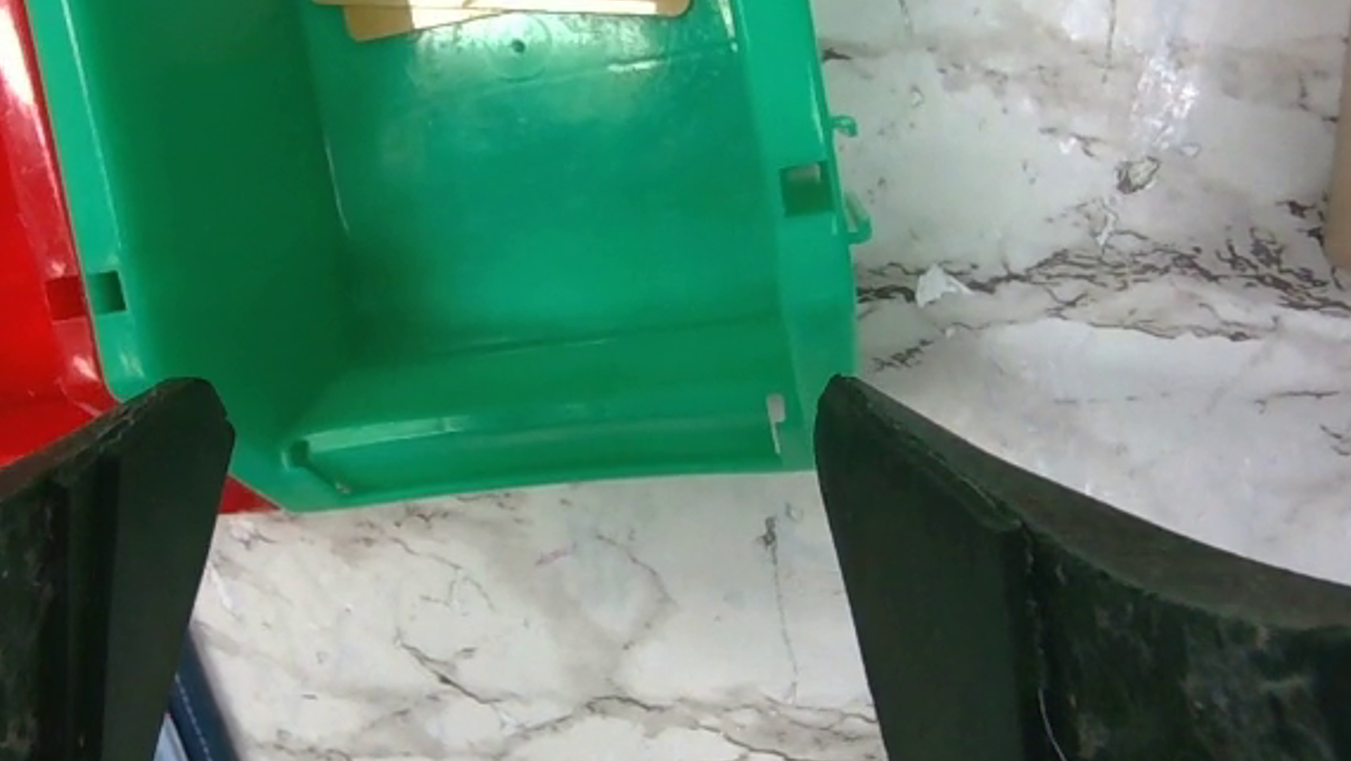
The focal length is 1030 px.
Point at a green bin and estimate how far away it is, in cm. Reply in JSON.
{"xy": [479, 235], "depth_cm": 23.1}
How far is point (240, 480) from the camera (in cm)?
19.8
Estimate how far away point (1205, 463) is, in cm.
20.4
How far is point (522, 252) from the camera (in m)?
0.23
